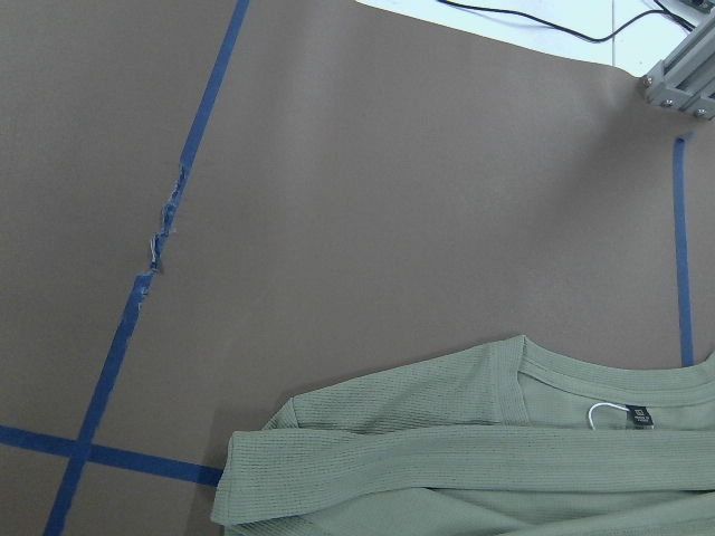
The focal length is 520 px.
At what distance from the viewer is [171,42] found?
1.359ft

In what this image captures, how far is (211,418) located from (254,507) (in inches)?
2.33

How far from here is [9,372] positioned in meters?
0.313

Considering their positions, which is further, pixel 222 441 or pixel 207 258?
pixel 207 258

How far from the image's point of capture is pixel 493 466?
0.338 metres

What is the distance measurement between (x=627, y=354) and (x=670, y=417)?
0.051 metres

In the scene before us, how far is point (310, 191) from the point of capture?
0.388 meters

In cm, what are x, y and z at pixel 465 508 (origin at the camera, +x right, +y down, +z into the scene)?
(6.7, 14.9, 32.6)

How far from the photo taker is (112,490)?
30.1 cm

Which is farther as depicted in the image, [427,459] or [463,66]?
[463,66]

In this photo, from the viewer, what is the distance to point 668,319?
398mm

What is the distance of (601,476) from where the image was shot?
13.67 inches

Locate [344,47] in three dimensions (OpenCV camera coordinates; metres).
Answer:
(-0.011, -0.189, 0.440)

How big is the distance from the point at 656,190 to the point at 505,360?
0.213 meters

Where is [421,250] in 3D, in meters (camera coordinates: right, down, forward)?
(0.047, -0.015, 0.385)

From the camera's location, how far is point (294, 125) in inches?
15.97

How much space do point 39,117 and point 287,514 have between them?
324mm

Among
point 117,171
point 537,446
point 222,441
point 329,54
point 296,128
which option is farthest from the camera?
point 329,54

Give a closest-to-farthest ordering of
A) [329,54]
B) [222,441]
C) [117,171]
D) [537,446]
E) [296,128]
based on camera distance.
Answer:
1. [222,441]
2. [537,446]
3. [117,171]
4. [296,128]
5. [329,54]

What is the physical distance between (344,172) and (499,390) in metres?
0.195

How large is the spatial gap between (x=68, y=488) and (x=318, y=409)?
151mm

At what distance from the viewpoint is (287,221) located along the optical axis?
0.377 metres

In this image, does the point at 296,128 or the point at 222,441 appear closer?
the point at 222,441
